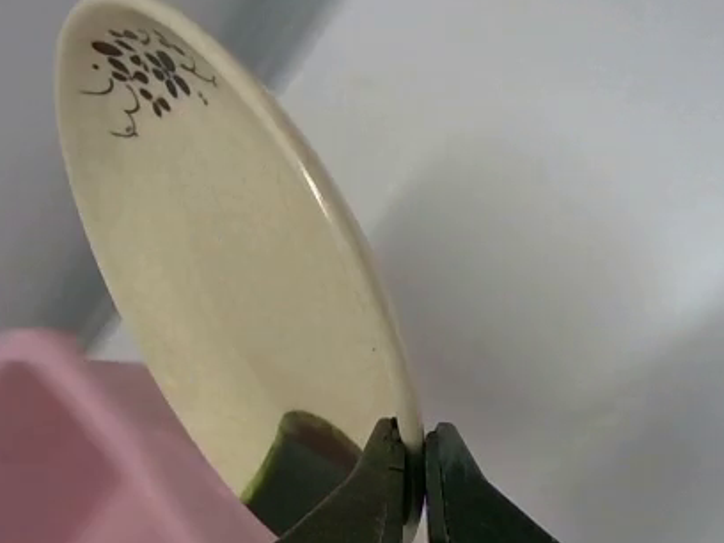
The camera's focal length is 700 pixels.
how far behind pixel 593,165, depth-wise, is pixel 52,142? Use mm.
around 125 millimetres

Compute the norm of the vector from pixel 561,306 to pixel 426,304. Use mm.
around 77 millimetres

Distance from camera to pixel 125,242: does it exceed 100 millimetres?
yep

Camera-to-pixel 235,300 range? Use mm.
around 193 millimetres

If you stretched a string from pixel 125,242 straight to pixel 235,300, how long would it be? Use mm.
around 42 millimetres

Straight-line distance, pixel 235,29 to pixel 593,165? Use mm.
around 261 millimetres

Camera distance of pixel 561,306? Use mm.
around 347 millimetres

